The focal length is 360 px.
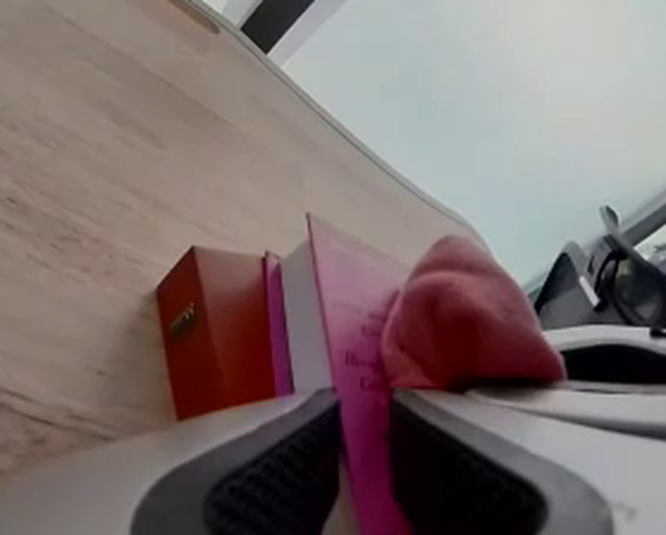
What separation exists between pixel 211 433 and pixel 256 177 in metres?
0.197

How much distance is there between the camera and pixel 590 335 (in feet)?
0.461

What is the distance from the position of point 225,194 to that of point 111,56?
5.09 inches

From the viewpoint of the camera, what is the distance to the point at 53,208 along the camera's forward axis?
13.2 cm

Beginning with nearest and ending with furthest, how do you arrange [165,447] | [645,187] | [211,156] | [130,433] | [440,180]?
[165,447] → [130,433] → [211,156] → [440,180] → [645,187]

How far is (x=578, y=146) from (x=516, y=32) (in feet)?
1.636

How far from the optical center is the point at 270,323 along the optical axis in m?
0.138

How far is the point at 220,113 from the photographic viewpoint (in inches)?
10.29

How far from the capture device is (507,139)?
95.9 centimetres

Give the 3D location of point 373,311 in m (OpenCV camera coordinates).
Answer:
(0.015, 0.017, 0.139)

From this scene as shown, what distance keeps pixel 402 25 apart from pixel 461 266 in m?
0.806

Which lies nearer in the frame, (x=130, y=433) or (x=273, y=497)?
(x=273, y=497)

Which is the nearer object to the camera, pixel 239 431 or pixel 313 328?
pixel 239 431

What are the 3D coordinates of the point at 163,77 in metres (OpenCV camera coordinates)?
(-0.128, -0.136, 0.231)

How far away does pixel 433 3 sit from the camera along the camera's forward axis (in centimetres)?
66.5

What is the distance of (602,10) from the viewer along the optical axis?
656 millimetres

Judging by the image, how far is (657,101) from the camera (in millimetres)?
868

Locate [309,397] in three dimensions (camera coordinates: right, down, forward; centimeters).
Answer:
(-0.8, 4.0, 11.0)

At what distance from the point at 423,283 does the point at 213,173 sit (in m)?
0.158

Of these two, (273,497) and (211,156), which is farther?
(211,156)

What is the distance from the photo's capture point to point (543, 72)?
799 mm

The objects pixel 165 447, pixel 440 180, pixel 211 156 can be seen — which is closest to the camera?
pixel 165 447

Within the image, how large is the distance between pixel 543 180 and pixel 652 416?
1.242 metres
